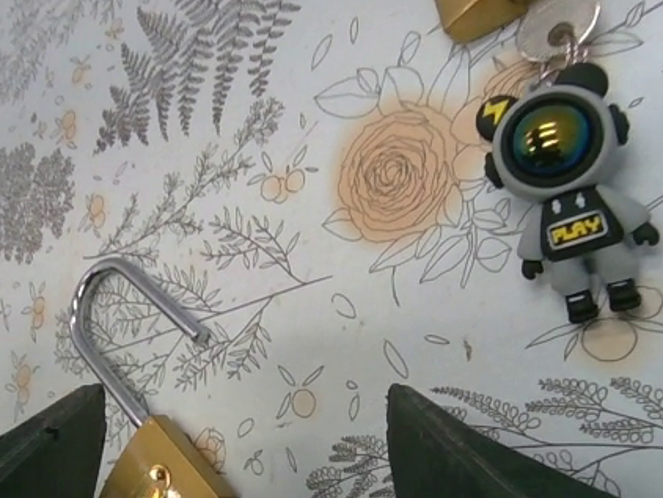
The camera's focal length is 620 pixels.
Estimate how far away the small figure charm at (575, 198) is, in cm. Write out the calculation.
True size ≈ 5.4 cm
Edges: (535, 88), (616, 310)
Apparent size = √((616 − 535)² + (310 − 88)²) = 236 px
Depth = focal length × true size ÷ apparent size = 620 × 5.4 ÷ 236 = 14.2 cm
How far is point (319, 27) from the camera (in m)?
0.215
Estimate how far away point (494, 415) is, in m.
0.160
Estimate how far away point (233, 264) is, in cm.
22.7
